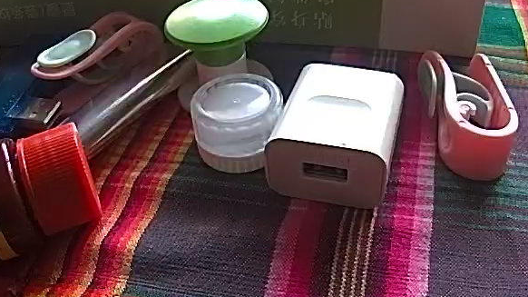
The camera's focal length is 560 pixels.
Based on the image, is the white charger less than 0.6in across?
no
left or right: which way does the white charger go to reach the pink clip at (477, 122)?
right
